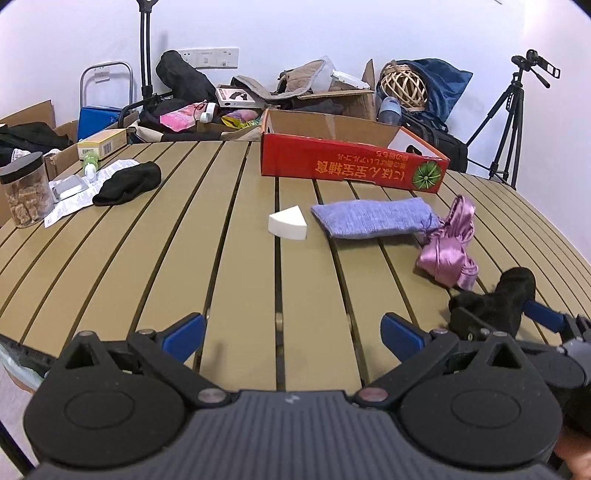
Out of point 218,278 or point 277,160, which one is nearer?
point 218,278

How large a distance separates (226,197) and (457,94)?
1.034 metres

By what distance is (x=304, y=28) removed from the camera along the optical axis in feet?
2.793

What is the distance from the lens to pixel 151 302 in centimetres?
21.4

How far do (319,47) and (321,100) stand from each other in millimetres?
486

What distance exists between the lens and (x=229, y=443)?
43mm

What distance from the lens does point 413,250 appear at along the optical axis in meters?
0.315

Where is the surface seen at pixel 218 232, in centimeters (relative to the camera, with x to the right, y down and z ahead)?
(-8.6, -1.7, 30.5)

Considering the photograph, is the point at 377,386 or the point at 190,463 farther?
the point at 377,386

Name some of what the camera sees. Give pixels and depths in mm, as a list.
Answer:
- tan slatted table (240, 280): 249 mm

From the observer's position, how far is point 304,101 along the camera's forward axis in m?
0.668

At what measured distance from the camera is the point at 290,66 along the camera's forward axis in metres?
0.952

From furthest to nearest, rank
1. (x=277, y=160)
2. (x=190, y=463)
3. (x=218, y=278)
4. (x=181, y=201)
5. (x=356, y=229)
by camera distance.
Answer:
(x=277, y=160), (x=181, y=201), (x=356, y=229), (x=218, y=278), (x=190, y=463)

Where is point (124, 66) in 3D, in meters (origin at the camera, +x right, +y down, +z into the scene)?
(-0.741, -0.792, 0.840)

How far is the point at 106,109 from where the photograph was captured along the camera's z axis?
87.0cm

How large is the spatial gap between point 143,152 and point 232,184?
10.92 inches

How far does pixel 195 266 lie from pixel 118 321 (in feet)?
0.310

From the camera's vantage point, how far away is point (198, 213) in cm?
33.3
